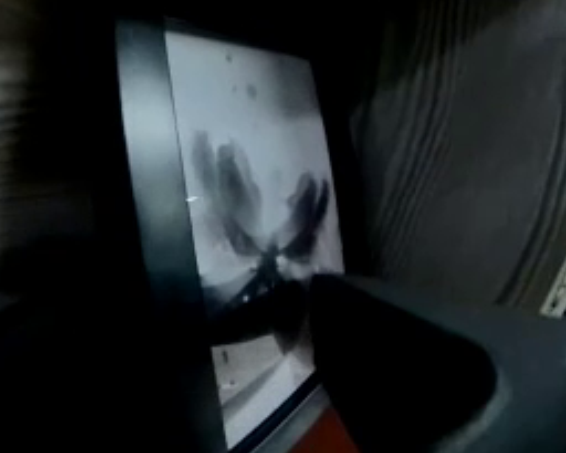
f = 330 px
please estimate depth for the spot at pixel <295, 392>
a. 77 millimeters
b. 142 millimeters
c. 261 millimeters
b.

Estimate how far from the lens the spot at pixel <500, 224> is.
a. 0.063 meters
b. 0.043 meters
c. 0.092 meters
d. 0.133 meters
d.

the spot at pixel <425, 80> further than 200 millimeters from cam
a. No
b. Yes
a.

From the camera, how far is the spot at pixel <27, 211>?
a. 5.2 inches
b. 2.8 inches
b.

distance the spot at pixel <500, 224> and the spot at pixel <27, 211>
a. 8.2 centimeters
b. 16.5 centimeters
b.

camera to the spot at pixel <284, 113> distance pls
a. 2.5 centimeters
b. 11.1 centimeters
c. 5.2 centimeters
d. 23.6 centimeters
b.

